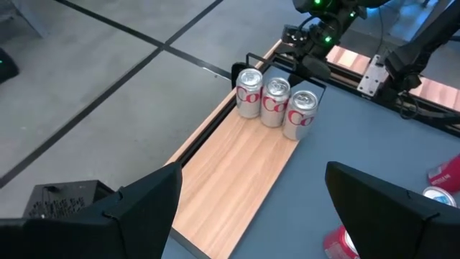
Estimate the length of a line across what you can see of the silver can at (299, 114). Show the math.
Actual size: about 6.3 cm
Edges: (286, 111), (313, 118)
Size in the image = sqrt((313 - 286)^2 + (118 - 111)^2) = 28 px
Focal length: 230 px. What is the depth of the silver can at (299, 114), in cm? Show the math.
Distance = focal length * actual size / size in the image = 230 * 6.3 / 28 = 51.8 cm
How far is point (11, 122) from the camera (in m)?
1.821
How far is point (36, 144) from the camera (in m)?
1.695
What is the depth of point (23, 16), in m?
2.320
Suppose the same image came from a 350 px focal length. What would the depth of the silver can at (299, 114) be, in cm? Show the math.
Distance = focal length * actual size / size in the image = 350 * 6.3 / 28 = 78.8 cm
